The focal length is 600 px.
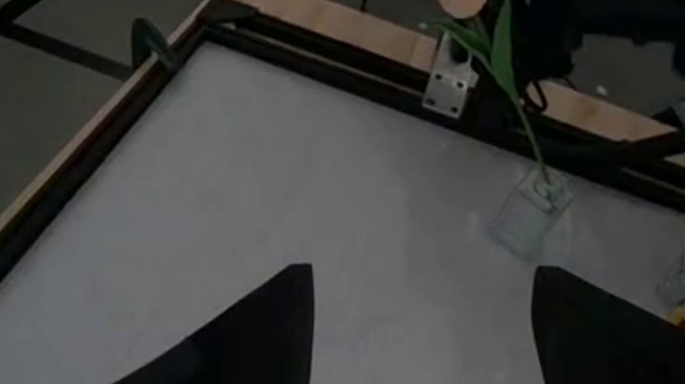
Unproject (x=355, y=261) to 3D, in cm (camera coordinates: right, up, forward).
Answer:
(1.3, -6.7, 58.0)

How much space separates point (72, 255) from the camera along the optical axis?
1.718 feet

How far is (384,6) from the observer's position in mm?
2452

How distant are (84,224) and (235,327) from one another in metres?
0.515

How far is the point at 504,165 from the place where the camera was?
0.717 metres

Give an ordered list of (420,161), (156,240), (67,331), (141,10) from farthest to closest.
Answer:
(141,10) → (420,161) → (156,240) → (67,331)

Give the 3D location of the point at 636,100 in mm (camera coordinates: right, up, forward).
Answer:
(1226, 382, 2423)

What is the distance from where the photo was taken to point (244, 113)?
0.684 metres

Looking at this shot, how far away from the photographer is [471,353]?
21.19 inches

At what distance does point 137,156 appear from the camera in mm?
610

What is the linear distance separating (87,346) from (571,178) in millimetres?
560

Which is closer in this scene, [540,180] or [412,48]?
[540,180]

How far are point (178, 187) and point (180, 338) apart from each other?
0.533 ft

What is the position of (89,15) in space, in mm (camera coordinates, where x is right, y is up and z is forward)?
(-851, 595, 2056)

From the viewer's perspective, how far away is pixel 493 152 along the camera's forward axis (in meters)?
0.728

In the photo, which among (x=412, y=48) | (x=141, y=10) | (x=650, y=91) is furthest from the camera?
(x=650, y=91)

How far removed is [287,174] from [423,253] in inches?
6.51

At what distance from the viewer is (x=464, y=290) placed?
0.582 metres

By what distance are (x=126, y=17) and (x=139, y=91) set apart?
1604mm

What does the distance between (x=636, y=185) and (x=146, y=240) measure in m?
0.569

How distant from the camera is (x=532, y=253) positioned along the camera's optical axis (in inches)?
24.79

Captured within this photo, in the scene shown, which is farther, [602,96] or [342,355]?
[602,96]
